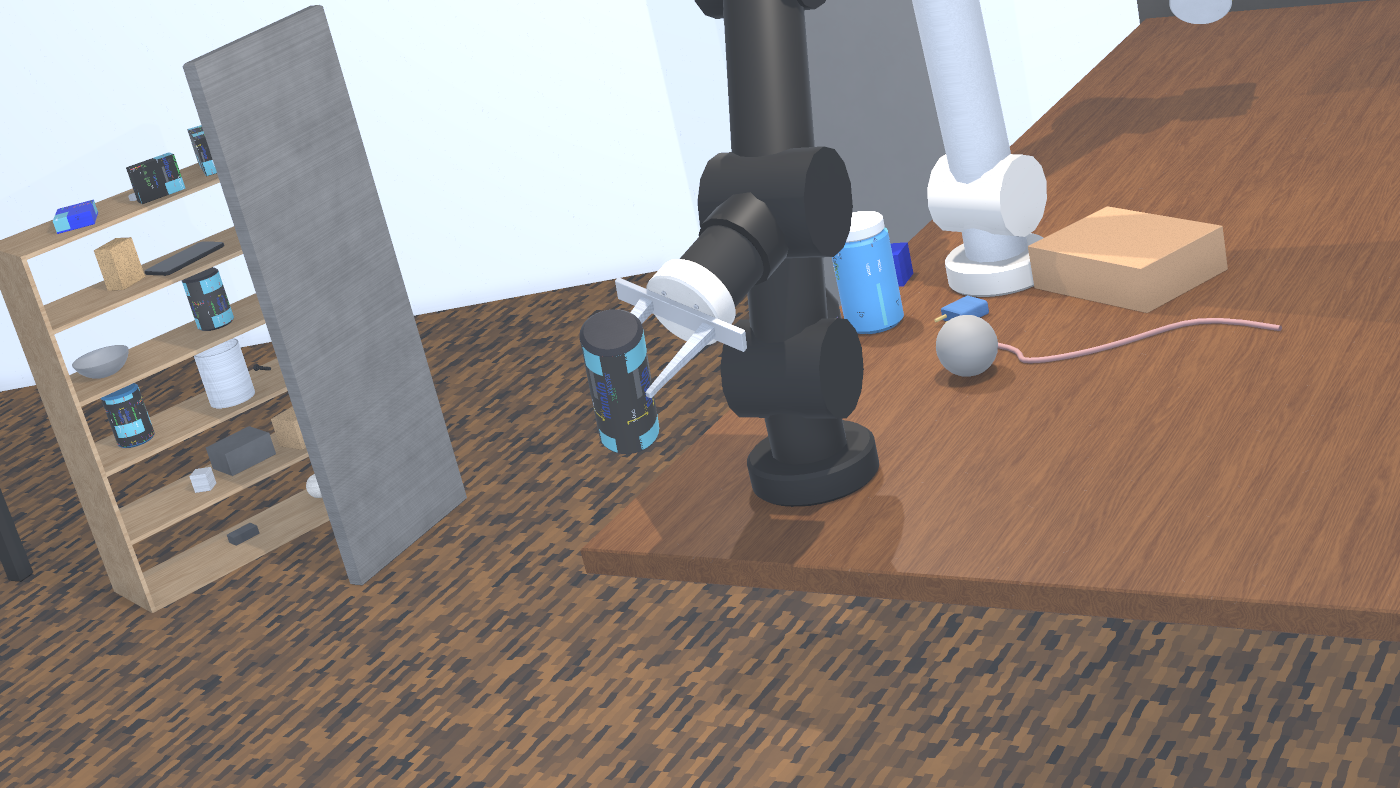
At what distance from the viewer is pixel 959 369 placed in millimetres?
2145

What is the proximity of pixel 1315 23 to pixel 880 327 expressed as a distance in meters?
1.190

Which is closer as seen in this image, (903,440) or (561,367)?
(903,440)

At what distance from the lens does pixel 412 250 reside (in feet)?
16.858

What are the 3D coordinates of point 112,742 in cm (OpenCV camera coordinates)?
(-101.7, 60.3, 346.1)

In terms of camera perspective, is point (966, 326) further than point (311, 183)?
No

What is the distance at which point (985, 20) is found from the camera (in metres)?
4.801

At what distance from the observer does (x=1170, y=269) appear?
2.229 m

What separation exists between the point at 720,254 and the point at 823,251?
10.3cm

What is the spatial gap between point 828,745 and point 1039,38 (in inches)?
93.64

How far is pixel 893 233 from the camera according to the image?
4086 mm

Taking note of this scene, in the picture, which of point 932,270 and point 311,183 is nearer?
point 932,270

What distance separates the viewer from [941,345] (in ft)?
7.044

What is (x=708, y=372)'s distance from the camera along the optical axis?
4.414 metres

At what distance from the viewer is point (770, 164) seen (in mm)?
1789

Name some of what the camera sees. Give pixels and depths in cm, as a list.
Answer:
- ball (966, 345): 213.0 cm
- box (1128, 258): 223.5 cm

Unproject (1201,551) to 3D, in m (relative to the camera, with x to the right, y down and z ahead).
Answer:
(0.433, 0.136, 1.727)

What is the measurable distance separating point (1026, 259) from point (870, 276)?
19.5cm
